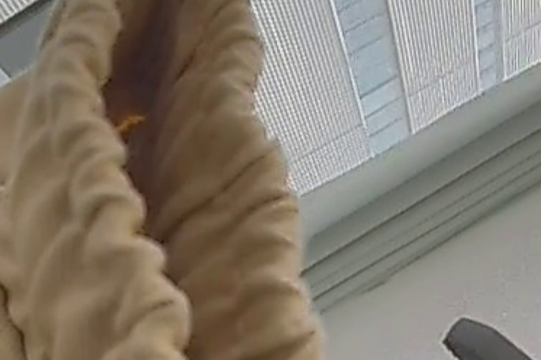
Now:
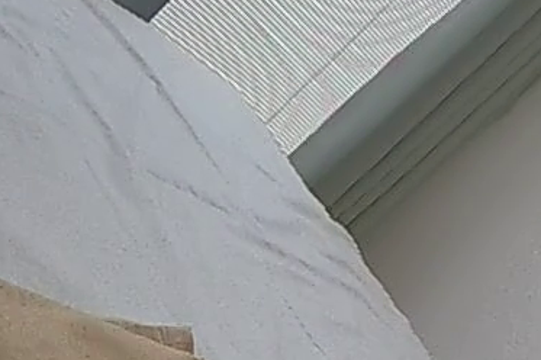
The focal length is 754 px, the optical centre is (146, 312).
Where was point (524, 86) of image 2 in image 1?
[393, 271]
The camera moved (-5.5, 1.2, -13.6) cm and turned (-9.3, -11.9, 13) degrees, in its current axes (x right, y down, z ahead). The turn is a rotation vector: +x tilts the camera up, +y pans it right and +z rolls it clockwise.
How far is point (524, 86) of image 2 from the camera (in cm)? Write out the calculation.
Match in image 1: (393, 271)
Lens distortion: too large to triangulate
Depth by eye ≈ 195.6 cm
